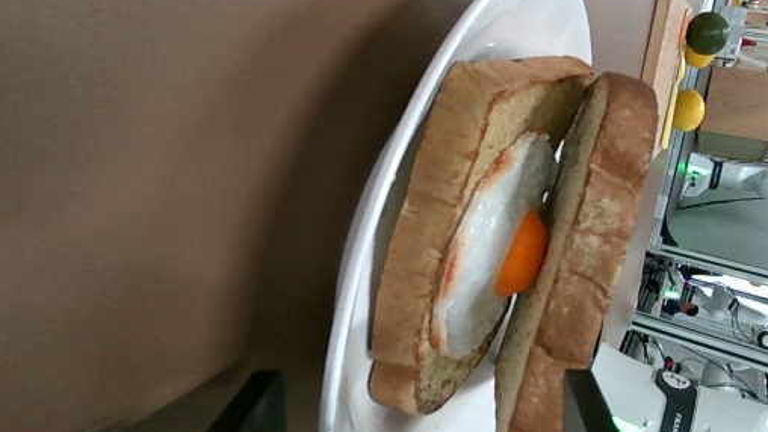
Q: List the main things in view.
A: Bread slices, fried egg, white plate, brown surface, yellow and dark green round objects, white robot arms, dark gripper fingers
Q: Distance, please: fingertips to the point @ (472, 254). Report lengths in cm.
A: 4.3 cm
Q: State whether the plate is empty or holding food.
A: Holding food
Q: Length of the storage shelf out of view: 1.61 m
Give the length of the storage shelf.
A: 1.61 m
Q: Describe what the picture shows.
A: A close-up, sideways view shows a fried egg between slices of bread on a white plate, with round fruit-like objects and robotic equipment in the background.
